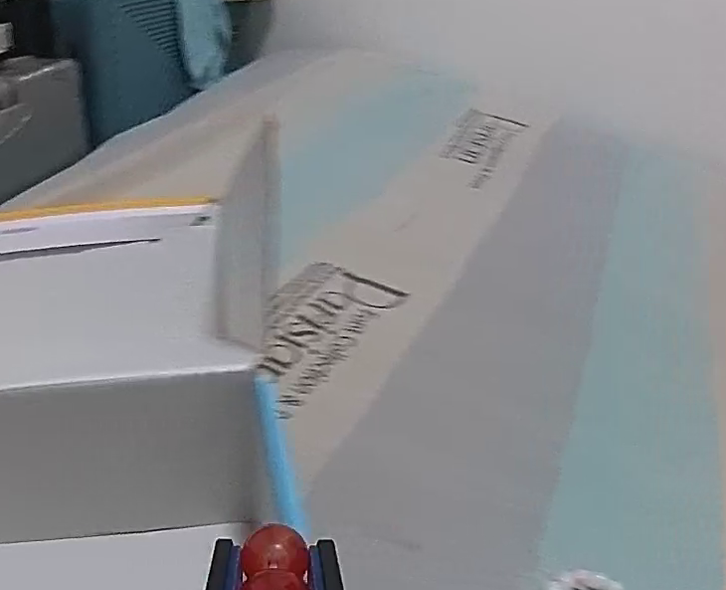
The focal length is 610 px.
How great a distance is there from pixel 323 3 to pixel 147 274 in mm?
939

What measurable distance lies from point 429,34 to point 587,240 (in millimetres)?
613

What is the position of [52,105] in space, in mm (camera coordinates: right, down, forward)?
(-452, -306, 815)

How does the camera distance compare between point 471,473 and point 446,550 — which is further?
point 471,473

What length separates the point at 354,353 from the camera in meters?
0.501

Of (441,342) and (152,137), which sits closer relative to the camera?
(441,342)

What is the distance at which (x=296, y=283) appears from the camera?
58.0cm

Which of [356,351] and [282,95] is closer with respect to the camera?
[356,351]

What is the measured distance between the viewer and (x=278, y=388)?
0.448 m

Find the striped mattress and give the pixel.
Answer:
(611, 358)

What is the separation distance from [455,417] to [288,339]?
0.152 m

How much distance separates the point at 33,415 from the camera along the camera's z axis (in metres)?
0.250

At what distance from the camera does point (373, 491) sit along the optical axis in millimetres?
376

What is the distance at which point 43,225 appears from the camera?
0.447 m

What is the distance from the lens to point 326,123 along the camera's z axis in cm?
94.4

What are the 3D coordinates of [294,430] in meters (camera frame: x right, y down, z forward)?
(-0.046, 0.093, 0.412)

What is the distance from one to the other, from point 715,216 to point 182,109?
0.886 metres

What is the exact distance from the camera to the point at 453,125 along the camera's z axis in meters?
0.991
